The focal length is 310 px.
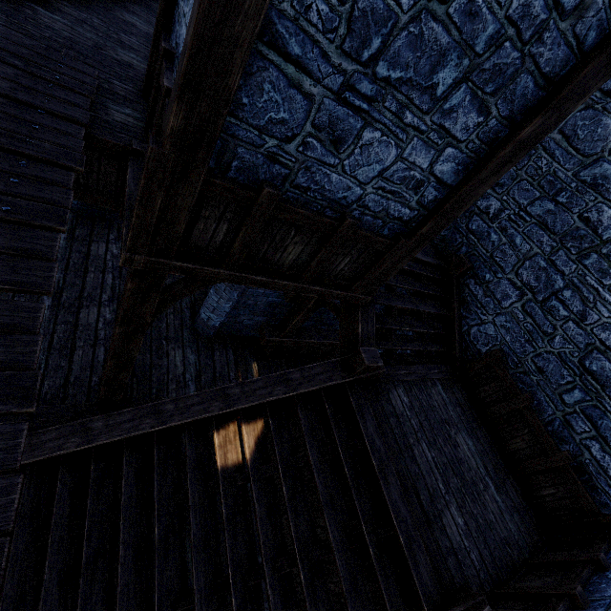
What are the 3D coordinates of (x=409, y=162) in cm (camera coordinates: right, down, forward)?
(104, -144, 308)

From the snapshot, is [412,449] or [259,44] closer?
[259,44]

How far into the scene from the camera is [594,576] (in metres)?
3.82

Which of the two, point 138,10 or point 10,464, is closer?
point 10,464

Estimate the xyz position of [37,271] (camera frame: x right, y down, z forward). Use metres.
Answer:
(-1.85, -0.23, 2.11)

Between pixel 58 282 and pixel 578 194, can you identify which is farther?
pixel 58 282

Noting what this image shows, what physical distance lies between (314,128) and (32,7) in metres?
5.33

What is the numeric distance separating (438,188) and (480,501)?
481 centimetres

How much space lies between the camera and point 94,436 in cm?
397

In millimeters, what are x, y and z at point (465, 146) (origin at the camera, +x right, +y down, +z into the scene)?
(1624, -1615, 3104)

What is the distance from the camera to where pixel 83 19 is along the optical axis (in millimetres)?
5051

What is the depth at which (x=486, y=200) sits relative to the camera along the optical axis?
679 centimetres

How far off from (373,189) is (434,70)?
1079 mm

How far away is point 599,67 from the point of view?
263 centimetres

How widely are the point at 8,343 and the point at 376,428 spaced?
4.18 m

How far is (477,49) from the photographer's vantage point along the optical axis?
2377 mm

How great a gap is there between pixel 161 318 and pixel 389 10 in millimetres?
6732

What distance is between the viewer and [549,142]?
19.5 feet

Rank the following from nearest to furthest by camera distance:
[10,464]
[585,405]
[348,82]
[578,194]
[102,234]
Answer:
[10,464] < [348,82] < [585,405] < [578,194] < [102,234]

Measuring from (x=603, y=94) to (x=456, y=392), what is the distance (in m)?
5.96

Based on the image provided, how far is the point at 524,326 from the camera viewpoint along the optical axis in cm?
593

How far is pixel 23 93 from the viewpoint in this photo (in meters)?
3.04

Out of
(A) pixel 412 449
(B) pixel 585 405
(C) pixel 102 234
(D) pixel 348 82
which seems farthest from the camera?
(C) pixel 102 234
